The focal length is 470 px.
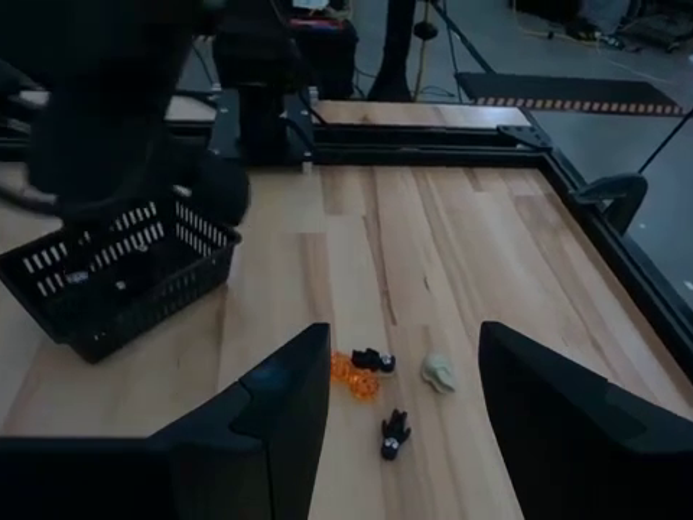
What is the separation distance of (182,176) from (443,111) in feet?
1.711

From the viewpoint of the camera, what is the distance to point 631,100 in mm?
2925

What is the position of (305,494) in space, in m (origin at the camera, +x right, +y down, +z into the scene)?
(-0.007, 0.041, 0.082)

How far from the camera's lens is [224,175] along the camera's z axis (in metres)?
0.318

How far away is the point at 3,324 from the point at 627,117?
328.5 centimetres

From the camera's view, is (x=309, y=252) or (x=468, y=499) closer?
(x=468, y=499)

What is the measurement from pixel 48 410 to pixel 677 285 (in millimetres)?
2065

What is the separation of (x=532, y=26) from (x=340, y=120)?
3.983 metres

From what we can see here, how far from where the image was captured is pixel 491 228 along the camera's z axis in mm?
524

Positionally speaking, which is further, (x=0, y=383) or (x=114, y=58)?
(x=0, y=383)

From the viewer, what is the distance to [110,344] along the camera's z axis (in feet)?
1.165

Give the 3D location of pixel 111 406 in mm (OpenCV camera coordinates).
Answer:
(-166, 104, 336)

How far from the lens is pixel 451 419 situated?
348 millimetres

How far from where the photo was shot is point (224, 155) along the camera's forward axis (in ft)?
1.792

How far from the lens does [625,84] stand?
3.109m

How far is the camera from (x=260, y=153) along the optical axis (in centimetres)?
56.3

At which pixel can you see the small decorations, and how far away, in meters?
(365, 384), 0.360 meters

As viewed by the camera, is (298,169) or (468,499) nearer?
(468,499)
